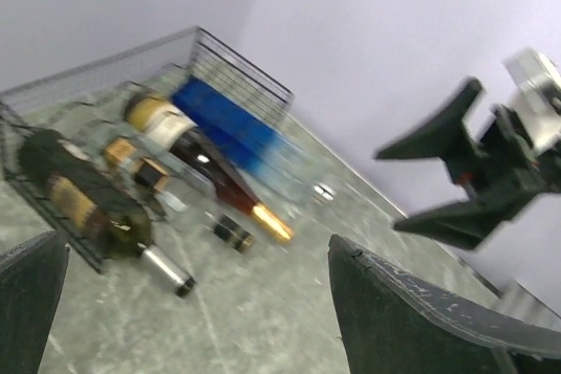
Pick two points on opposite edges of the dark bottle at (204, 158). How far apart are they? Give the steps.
Physical size ≈ 31.4 cm
Edge pixels: (132, 98), (293, 232)
Size in pixels = √((293 - 132)² + (232 - 98)²) = 209 px
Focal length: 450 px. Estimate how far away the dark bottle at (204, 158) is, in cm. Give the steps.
Depth = focal length × physical size / size in pixels = 450 × 31.4 / 209 = 67.6 cm
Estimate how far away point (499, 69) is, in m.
0.67
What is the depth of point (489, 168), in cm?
43.5
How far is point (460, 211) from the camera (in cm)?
40.5
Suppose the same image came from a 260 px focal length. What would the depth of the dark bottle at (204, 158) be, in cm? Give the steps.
Depth = focal length × physical size / size in pixels = 260 × 31.4 / 209 = 39.1 cm
